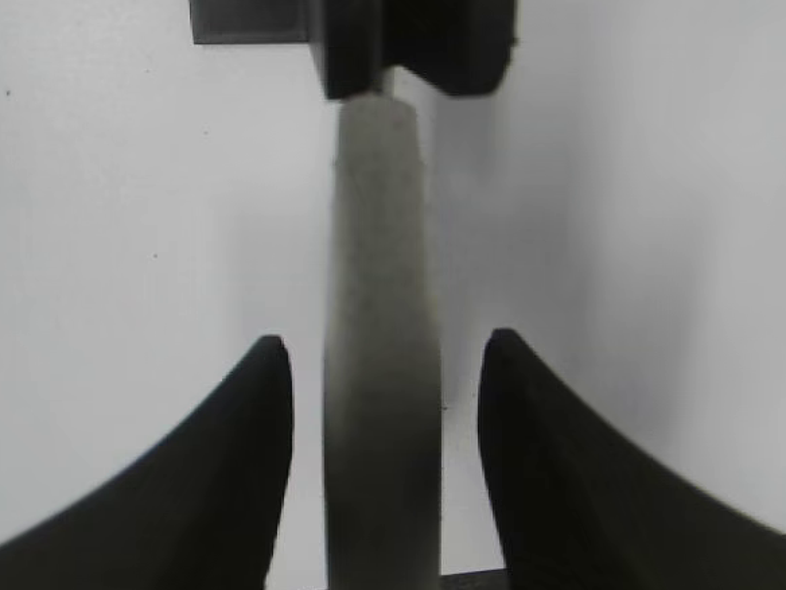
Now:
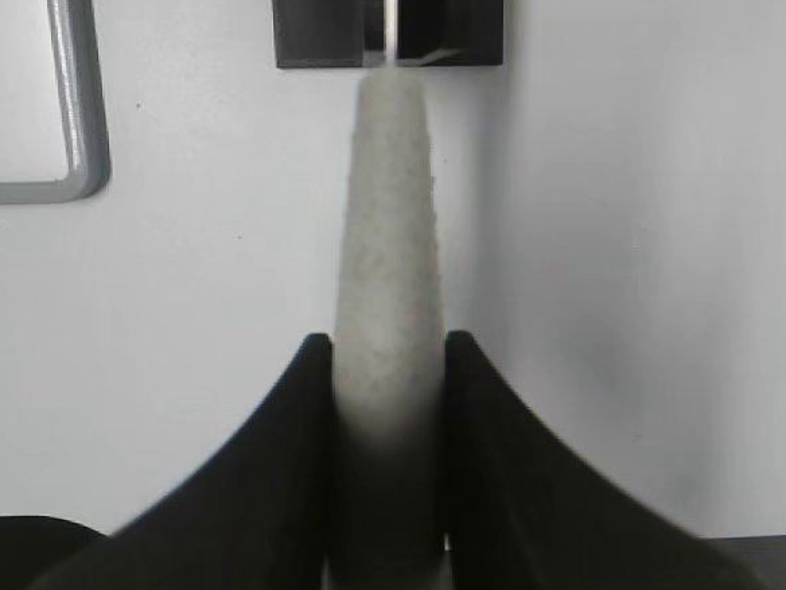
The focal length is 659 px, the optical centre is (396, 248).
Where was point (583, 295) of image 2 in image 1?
[565, 308]
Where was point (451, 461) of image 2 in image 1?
on the gripper
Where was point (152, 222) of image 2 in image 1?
[40, 239]
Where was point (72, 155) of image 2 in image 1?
out of view
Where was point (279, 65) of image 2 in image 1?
[197, 41]
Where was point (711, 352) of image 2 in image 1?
[699, 363]
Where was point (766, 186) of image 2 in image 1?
[773, 184]
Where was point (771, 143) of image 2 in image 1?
[784, 136]
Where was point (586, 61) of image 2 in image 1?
[581, 38]
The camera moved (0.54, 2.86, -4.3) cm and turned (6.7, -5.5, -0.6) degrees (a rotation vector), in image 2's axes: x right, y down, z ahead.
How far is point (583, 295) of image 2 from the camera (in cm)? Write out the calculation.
Match in image 1: (565, 308)
Lens distortion: small
With the camera's turn undone = (565, 308) rotated by (-6.7, 5.5, 0.6) degrees = (637, 392)
Shift in y = 392 - 295 = 97 px
Pixels from centre = 392 - 248 = 144 px
Depth = (focal length × move down - pixels from centre × move ahead) / shift = (659 × 2.86 - 144 × (-4.3)) / 97 = (1884.74 - (-619.2)) / 97 = 2503.94 / 97 = 25.8 cm
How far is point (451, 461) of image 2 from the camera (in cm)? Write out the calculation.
Match in image 1: it moves with the camera, so can't triangulate
Depth by eye ≈ 10.1 cm
